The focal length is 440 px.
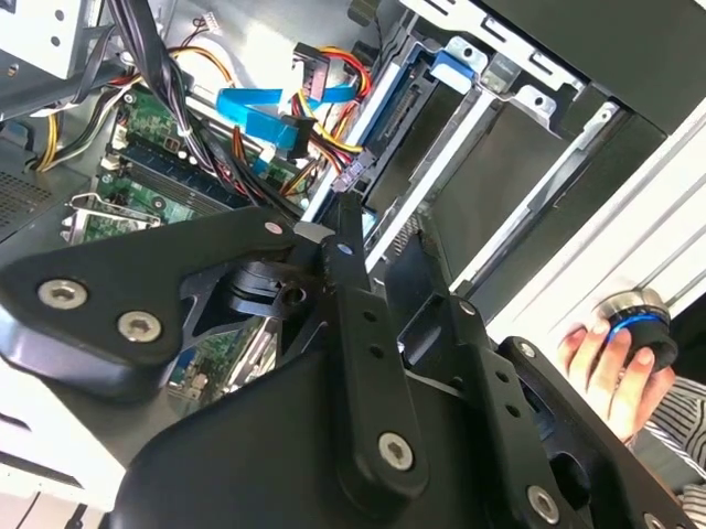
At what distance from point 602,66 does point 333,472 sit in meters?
0.166

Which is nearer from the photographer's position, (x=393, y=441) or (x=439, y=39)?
(x=393, y=441)

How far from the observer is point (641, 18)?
0.148 metres

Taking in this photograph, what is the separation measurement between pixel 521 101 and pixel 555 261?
26.4 cm

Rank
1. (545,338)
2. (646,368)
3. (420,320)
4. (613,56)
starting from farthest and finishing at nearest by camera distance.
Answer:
(545,338), (646,368), (613,56), (420,320)

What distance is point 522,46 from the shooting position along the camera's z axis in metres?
0.157

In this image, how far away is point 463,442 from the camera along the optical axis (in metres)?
0.080

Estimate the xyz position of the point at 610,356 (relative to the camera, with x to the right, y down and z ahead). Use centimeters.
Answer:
(23.2, 8.4, 38.8)

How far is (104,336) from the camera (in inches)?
2.44

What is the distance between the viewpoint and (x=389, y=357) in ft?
0.267

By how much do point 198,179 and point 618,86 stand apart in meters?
0.276

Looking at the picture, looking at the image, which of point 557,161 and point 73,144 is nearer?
point 557,161

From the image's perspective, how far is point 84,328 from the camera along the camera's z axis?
2.41 inches

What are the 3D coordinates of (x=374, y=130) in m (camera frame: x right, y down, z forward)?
(0.011, -0.060, 0.198)

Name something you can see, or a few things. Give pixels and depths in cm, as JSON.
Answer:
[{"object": "cage", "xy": [519, 93], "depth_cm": 17.6}, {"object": "red plug", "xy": [350, 170], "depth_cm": 16.6}]

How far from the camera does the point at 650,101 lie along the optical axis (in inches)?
6.36

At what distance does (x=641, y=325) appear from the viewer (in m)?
0.396

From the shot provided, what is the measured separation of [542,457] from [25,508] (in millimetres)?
1631
